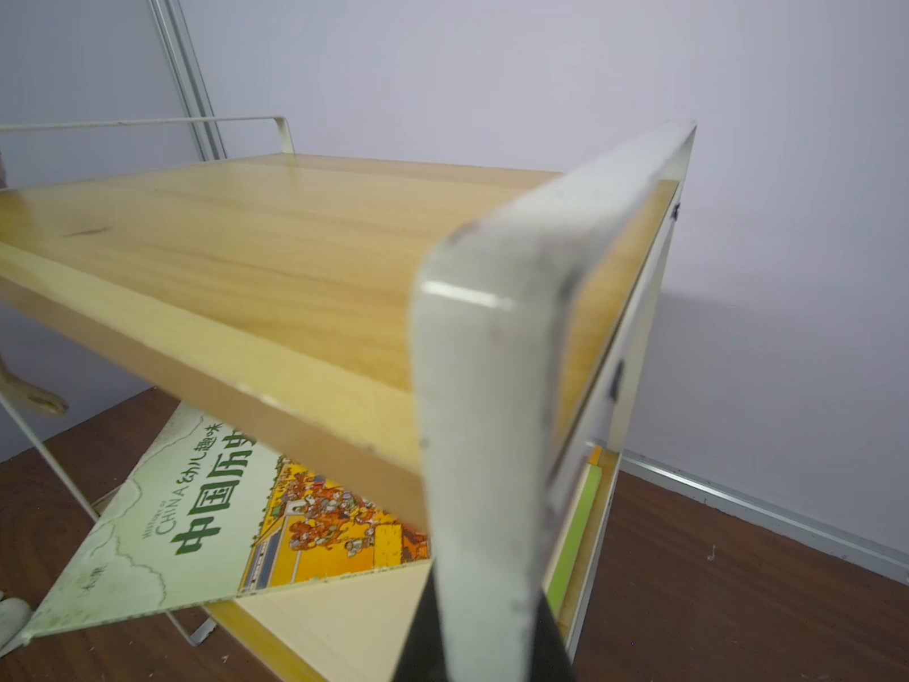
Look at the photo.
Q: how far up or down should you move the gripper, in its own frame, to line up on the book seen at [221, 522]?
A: 11.0 cm down
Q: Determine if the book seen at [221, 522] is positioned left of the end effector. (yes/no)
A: Yes
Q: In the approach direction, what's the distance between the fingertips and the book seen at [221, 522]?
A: Approximately 9.9 cm
